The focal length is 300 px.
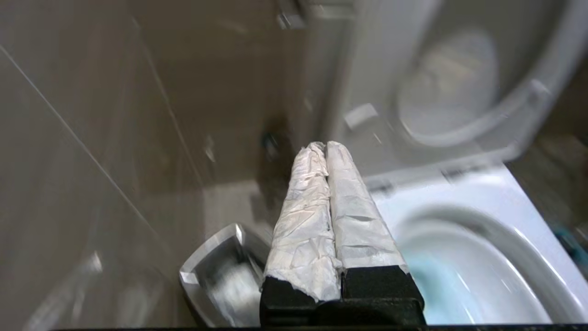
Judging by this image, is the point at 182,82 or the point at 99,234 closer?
the point at 99,234

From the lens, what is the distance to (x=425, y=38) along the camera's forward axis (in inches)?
14.93

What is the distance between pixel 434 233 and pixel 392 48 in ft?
1.316

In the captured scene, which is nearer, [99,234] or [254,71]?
[99,234]

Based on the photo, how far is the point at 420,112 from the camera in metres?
0.459

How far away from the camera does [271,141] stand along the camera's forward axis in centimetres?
90.2

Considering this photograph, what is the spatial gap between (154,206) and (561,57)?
0.704 m

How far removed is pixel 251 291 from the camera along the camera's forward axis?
655mm

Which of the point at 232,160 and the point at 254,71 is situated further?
the point at 232,160

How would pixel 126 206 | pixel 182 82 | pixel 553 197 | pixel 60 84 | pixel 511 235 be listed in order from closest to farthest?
pixel 60 84 → pixel 126 206 → pixel 511 235 → pixel 182 82 → pixel 553 197

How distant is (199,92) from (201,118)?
81mm

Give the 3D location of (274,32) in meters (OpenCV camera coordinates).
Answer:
(-0.042, -0.291, 0.631)

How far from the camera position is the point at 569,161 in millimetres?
1182

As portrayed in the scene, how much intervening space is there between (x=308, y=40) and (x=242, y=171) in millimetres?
660

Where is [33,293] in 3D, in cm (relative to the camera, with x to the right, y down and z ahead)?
(-22.4, 10.7, 25.5)

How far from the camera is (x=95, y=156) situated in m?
0.382

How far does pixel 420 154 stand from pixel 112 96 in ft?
1.655

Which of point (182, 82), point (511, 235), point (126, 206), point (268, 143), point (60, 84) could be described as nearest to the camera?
point (60, 84)

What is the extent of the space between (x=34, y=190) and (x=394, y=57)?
410mm

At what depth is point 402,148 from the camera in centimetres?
48.5

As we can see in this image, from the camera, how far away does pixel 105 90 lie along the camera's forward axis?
43.8cm

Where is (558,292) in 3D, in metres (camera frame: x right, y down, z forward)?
(0.429, 0.199, 0.481)

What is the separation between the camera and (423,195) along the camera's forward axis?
55.9 cm
